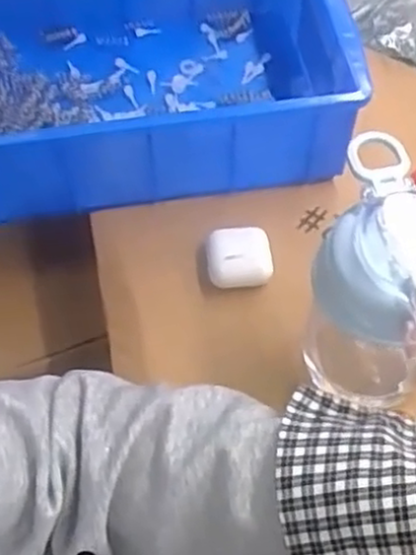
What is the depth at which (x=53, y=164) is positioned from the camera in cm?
49.3

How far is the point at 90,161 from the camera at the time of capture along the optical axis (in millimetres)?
496

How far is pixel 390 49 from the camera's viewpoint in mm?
618

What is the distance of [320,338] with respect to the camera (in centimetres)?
45.6

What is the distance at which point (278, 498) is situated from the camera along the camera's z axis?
32.7 cm

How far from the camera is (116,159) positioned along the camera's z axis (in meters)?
0.496

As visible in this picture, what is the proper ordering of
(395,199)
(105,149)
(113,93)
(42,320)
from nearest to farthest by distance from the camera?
(395,199) < (105,149) < (113,93) < (42,320)

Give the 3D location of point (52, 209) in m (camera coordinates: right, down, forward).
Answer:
(-0.108, -0.047, 0.527)

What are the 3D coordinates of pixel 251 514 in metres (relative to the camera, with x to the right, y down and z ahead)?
(0.021, 0.111, 0.338)

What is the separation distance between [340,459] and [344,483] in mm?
13

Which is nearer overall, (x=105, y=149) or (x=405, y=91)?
(x=105, y=149)

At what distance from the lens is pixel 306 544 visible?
1.042 feet

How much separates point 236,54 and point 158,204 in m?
0.172

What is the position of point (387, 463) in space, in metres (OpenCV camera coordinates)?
(0.080, 0.083, 0.317)

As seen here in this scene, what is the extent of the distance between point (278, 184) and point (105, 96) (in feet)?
0.523

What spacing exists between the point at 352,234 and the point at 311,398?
8.6 centimetres

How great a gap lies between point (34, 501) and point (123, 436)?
0.053 m

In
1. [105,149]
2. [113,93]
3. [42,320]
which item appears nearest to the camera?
[105,149]

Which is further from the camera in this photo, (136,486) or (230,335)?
(230,335)

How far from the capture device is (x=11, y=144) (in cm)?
47.1

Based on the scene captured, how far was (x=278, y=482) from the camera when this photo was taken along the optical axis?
0.328 m

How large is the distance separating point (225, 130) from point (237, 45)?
6.98 inches

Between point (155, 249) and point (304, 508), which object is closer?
point (304, 508)
